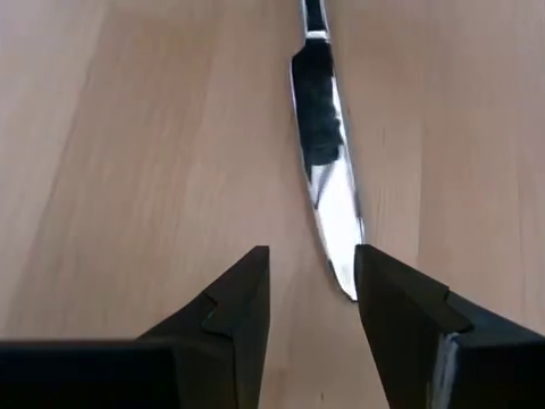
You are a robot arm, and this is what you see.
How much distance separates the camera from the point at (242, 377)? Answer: 67 millimeters.
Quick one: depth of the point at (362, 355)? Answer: 133 millimeters.
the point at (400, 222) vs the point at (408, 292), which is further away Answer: The point at (400, 222).
